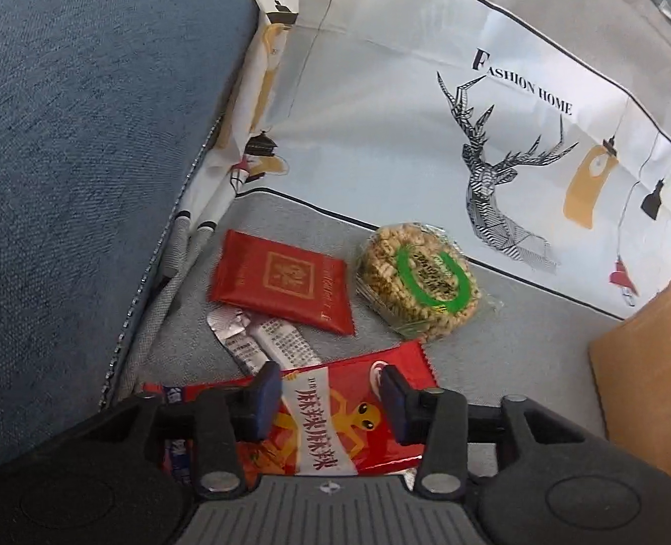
Please report the distance between the lens and the long red snack bag seen at <338, 420>. Round it.
=> 0.15 m
Which is the far one, the deer-print cloth seen at <494, 148> or the blue sofa armrest seen at <66, 148>?
=> the deer-print cloth
How far apart are the point at <199, 237> and the dark red flat packet seen at <282, 281> in real space, point to point? Round it.
=> 0.06 m
quick check: the point at <199, 237> or the point at <313, 424> closer to cam?
=> the point at <313, 424>
Of the two, the point at <535, 117> and the green label seen at <416, 281>, which one is farther back?
=> the point at <535, 117>
Distance of the dark red flat packet seen at <282, 281> from the lens? Round it.
=> 0.20 m
depth of the point at <505, 297>
Round it.
=> 0.29 m
Please compute the straight-line distance between the long red snack bag seen at <338, 420> and the green label seen at <416, 281>. Round it.
=> 0.10 m
